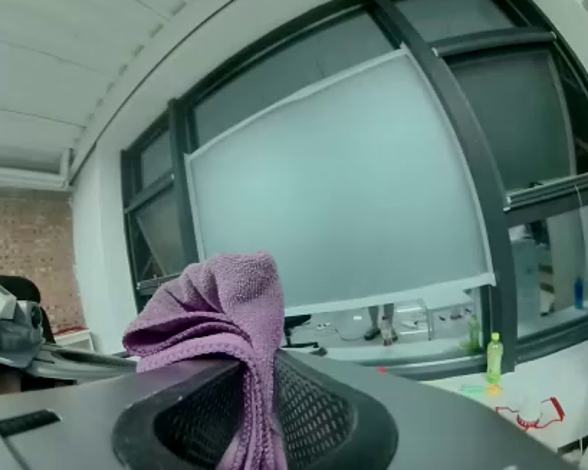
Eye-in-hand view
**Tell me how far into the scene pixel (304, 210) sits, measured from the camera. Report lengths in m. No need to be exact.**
Approx. 1.18 m

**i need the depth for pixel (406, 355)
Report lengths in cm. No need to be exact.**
Approx. 97 cm

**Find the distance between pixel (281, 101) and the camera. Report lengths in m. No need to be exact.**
Approx. 1.22 m

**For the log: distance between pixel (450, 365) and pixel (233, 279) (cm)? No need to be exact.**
Approx. 114 cm

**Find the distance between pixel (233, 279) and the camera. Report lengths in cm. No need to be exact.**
Approx. 10 cm

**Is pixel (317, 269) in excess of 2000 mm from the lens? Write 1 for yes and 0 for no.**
0

